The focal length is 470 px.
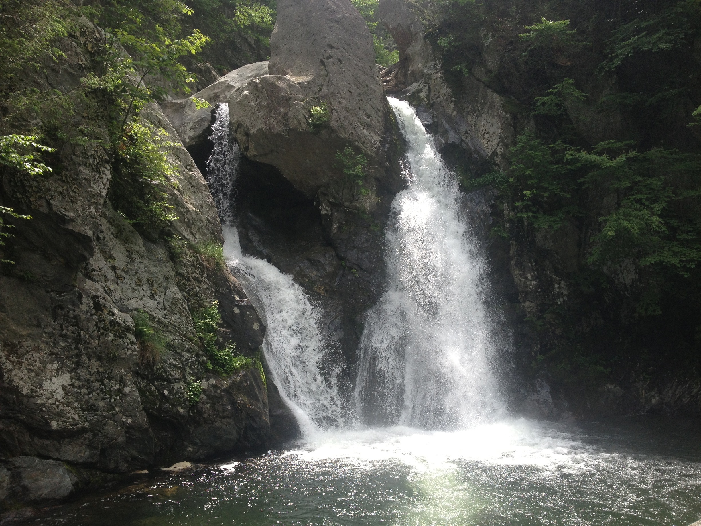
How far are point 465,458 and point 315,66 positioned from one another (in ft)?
39.2

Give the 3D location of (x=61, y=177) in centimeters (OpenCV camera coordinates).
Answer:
(-408, -120, 661)

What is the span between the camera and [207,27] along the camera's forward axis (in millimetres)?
20578

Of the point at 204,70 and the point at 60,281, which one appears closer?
the point at 60,281

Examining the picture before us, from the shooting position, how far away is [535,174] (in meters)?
14.2

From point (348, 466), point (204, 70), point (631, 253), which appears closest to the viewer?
point (348, 466)

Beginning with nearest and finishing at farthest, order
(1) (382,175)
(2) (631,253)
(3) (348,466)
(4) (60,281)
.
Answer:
(4) (60,281) < (3) (348,466) < (2) (631,253) < (1) (382,175)

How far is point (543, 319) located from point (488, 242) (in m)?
2.77

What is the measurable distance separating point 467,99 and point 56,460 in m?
15.7

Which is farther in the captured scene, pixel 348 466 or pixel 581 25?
pixel 581 25

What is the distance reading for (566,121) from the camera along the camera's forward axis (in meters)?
15.5

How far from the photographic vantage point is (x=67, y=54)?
768cm

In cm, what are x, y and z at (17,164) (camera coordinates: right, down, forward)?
(-366, -108, 516)

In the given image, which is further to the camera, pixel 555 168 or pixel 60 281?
pixel 555 168

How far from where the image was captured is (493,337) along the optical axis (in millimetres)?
13422

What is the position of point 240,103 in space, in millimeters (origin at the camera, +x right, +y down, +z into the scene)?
(-3157, -4582, 13484)

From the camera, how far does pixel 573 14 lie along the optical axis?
53.7 feet

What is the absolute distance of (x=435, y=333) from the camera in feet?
42.7

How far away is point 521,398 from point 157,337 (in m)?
9.72

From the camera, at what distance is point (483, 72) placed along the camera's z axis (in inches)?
660

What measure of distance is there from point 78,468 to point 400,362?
7818 millimetres

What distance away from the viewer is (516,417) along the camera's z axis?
40.8 feet

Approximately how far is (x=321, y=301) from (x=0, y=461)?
25.5 feet
